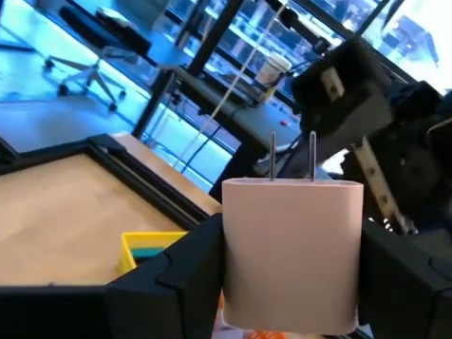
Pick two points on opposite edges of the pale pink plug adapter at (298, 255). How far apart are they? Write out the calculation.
Actual span ≈ 3.9 cm
Endpoints: (225, 253), (359, 258)
Span in pixels = √((359 - 225)² + (258 - 253)²) = 134 px
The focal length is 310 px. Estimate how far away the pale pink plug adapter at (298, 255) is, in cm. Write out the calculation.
Distance = focal length × actual span / span in pixels = 310 × 3.9 / 134 = 9.0 cm
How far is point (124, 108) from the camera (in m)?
2.82
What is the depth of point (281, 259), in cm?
8.8
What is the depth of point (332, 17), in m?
2.87
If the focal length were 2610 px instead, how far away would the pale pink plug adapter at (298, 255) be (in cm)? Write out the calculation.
Distance = focal length × actual span / span in pixels = 2610 × 3.9 / 134 = 76.0 cm
